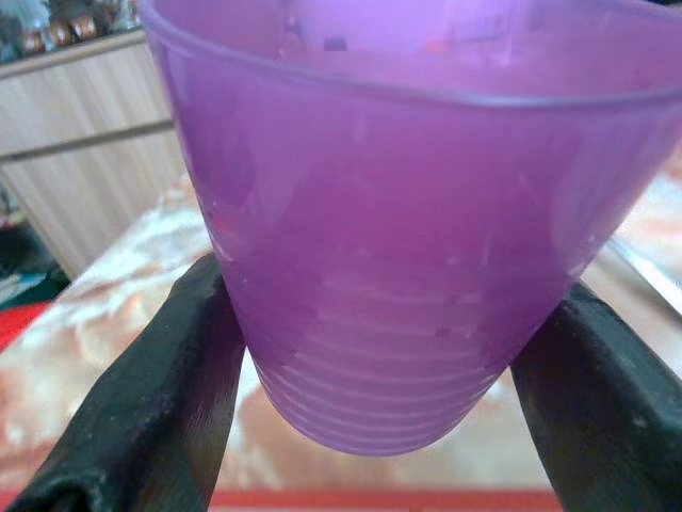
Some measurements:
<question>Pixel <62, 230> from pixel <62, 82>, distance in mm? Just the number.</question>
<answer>424</answer>
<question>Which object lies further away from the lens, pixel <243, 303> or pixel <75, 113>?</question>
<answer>pixel <75, 113></answer>
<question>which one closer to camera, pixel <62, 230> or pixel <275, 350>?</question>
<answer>pixel <275, 350></answer>
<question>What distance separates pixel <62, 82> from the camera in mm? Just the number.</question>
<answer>899</answer>
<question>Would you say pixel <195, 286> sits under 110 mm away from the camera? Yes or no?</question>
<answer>yes</answer>
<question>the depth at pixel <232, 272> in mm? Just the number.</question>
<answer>64</answer>
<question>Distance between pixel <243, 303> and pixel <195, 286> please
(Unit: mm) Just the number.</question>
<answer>10</answer>
